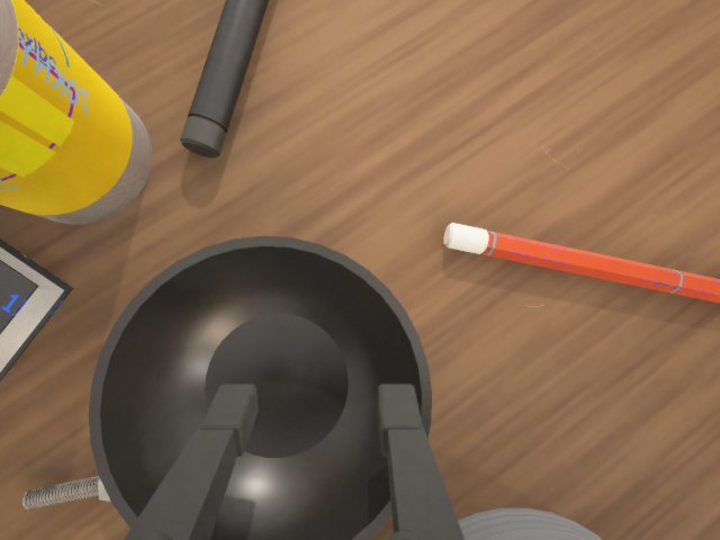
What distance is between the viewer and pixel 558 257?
0.479 feet

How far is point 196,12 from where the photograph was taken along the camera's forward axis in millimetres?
152

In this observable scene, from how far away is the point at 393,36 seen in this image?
158mm

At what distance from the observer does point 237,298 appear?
0.441ft

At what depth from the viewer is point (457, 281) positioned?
151mm

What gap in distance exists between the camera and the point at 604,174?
0.160 meters

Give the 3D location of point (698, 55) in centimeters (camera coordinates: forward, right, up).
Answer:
(16.8, 14.1, 8.9)

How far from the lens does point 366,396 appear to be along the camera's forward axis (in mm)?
137

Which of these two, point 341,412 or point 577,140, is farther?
point 577,140

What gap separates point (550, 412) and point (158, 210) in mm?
161

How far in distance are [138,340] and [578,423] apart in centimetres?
15.4

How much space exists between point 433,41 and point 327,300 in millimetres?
111

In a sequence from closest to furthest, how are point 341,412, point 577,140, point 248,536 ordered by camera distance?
1. point 248,536
2. point 341,412
3. point 577,140

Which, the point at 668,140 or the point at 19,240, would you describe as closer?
the point at 19,240

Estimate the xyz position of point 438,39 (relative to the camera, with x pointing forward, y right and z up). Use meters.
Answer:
(0.159, 0.031, 0.091)

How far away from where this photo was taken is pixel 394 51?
0.157 metres

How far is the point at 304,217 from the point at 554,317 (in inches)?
3.99
